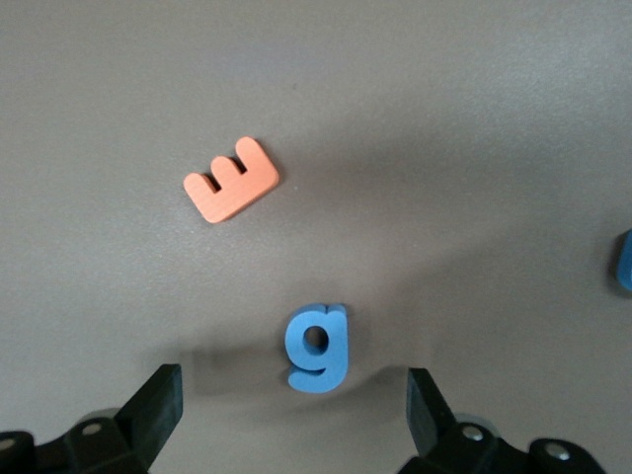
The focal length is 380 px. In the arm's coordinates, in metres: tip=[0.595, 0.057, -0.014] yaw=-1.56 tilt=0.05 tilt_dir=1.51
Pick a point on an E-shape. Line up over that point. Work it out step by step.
E-shape: at (242, 188)
Spot straight below the gripper: (295, 385)
Gap right in the picture ≈ -0.015 m
Gap up in the picture ≈ 0.084 m
Picture right, in the arm's axes = (cos(yaw), sin(yaw)) = (cos(-1.56), sin(-1.56)) = (0.011, -1.000)
Picture up, in the arm's axes = (-sin(yaw), cos(yaw)) = (1.000, 0.011)
Move = gap right · picture right + gap up · picture up = -0.015 · (0.011, -1.000) + 0.084 · (1.000, 0.011) = (0.084, 0.016) m
Target = tip + move = (0.595, 0.057) + (0.084, 0.016) = (0.679, 0.073) m
Length of the move = √(0.084² + 0.016²) = 0.086 m
Lined up before moving (within 0.02 m)? 0.086 ≥ 0.02, so no
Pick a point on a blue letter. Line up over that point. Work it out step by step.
Blue letter: at (319, 367)
Spot straight below the gripper: (295, 385)
Gap right in the picture ≈ 0.011 m
Gap up in the picture ≈ 0.015 m
Picture right, in the arm's axes = (cos(yaw), sin(yaw)) = (cos(-1.56), sin(-1.56)) = (0.011, -1.000)
Picture up, in the arm's axes = (-sin(yaw), cos(yaw)) = (1.000, 0.011)
Move = gap right · picture right + gap up · picture up = 0.011 · (0.011, -1.000) + 0.015 · (1.000, 0.011) = (0.015, -0.011) m
Target = tip + move = (0.595, 0.057) + (0.015, -0.011) = (0.610, 0.046) m
Length of the move = √(0.015² + (-0.011)²) = 0.019 m
Lined up before moving (within 0.02 m)? 0.019 < 0.02, so yes
